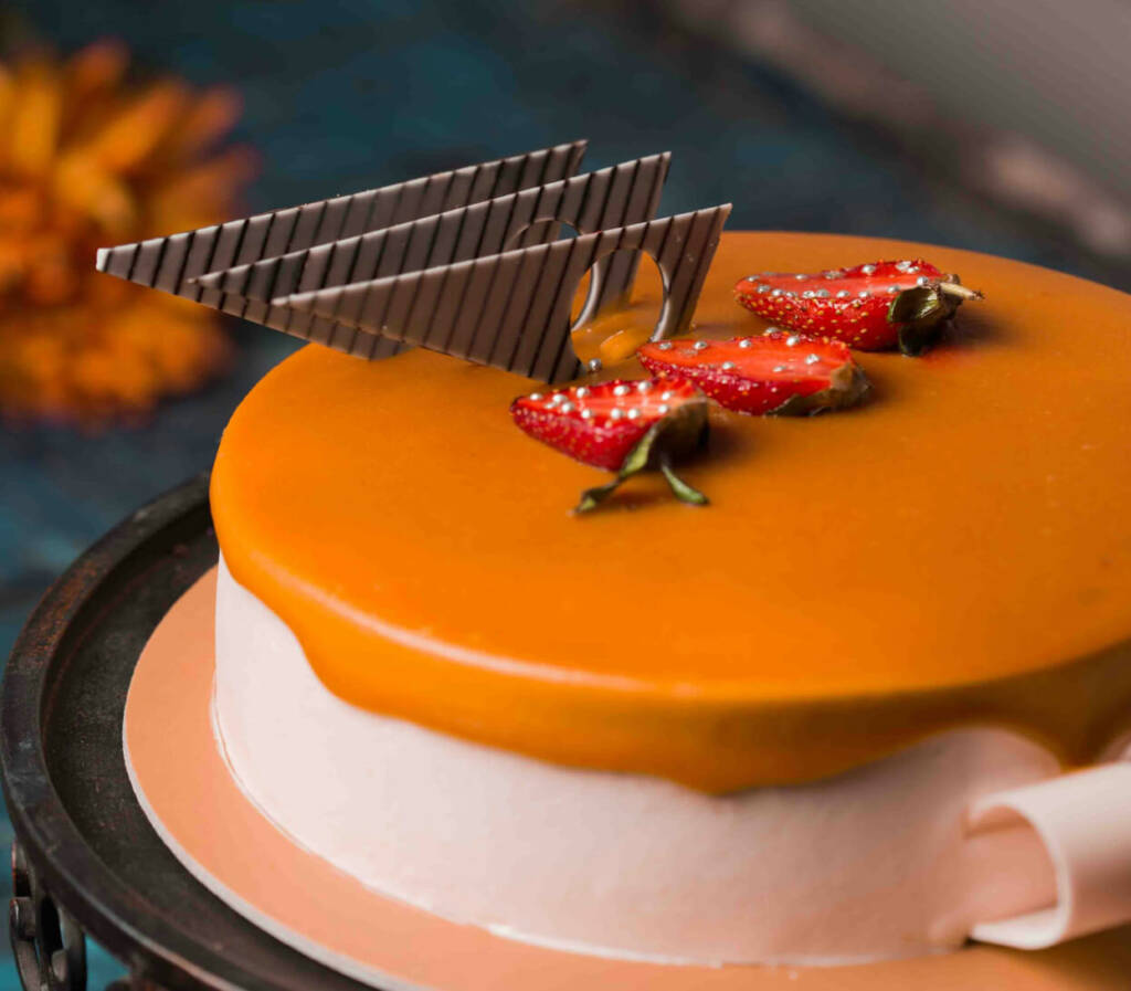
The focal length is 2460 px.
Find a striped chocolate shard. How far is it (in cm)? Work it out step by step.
Pixel: (327, 229)
Endpoints: (99, 270), (578, 164)
Apparent size = sqrt((578 - 99)^2 + (270 - 164)^2) = 491 px
Actual size ≈ 7.7 cm
Depth = focal length * actual size / apparent size = 2460 * 7.7 / 491 = 38.6 cm
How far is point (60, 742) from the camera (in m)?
0.385
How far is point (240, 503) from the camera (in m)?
0.355
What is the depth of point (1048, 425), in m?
0.368
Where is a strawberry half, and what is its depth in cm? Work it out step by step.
Pixel: (860, 303)
Endpoints: (737, 296), (981, 296)
Apparent size = 981 - 737 = 244 px
Actual size ≈ 3.9 cm
Depth = focal length * actual size / apparent size = 2460 * 3.9 / 244 = 39.3 cm
